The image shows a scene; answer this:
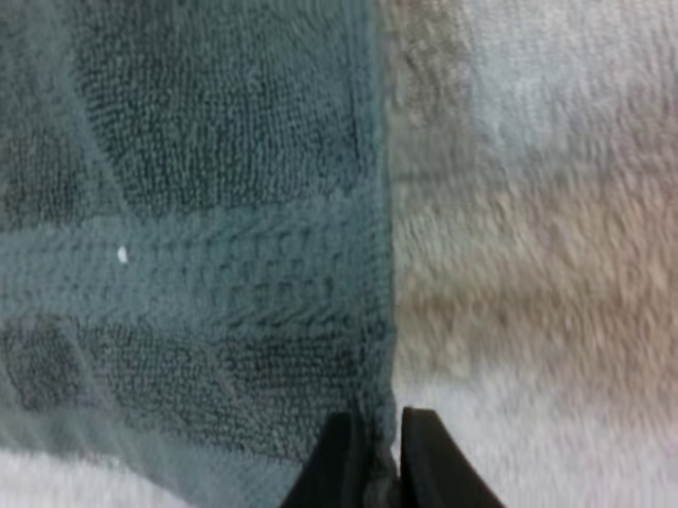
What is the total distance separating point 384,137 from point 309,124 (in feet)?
0.055

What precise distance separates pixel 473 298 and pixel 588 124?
0.164 feet

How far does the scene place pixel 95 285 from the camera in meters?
0.166

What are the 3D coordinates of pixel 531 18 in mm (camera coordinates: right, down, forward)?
(40, -54, 143)

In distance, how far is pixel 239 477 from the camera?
17.1cm

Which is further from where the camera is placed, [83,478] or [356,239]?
[83,478]

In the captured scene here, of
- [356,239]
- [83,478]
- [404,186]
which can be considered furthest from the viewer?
[83,478]

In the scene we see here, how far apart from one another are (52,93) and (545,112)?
0.116 metres

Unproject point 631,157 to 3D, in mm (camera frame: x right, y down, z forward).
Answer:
(63, -24, 144)

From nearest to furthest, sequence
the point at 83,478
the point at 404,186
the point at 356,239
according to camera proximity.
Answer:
1. the point at 356,239
2. the point at 404,186
3. the point at 83,478

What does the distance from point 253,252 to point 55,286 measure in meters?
0.062

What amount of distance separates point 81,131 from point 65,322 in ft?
0.170

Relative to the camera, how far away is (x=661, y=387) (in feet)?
0.516

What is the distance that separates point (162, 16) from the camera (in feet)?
0.470

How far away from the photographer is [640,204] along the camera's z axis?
0.147m

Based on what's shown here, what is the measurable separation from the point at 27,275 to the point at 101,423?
0.047 meters

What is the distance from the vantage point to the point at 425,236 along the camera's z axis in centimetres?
16.5

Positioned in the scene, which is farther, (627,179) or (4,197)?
(4,197)

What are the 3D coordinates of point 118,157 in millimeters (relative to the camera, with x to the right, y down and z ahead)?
(-54, -25, 154)

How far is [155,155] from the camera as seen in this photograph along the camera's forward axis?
0.150 meters

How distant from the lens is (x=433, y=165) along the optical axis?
0.521 feet

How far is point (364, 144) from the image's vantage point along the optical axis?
13.3cm
